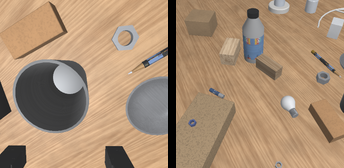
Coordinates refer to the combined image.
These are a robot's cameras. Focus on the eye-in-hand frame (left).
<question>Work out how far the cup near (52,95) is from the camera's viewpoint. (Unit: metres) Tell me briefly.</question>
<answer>Around 0.233 m.</answer>
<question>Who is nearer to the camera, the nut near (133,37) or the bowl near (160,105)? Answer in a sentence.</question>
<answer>That would be the nut.</answer>
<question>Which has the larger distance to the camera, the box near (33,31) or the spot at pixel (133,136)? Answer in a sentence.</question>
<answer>The more distant is the spot at pixel (133,136).</answer>
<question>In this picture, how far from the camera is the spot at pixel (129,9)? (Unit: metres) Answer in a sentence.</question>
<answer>It's 0.213 m away.</answer>
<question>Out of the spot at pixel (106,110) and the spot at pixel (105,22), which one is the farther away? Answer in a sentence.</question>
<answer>The spot at pixel (106,110) is the more distant one.</answer>
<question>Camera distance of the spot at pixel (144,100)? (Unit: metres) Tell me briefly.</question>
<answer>Around 0.243 m.</answer>
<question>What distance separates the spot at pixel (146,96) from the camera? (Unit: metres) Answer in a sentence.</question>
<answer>The camera is 0.240 m from the spot at pixel (146,96).</answer>
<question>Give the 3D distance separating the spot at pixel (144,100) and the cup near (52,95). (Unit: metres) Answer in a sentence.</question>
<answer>I'd say 0.153 m.</answer>
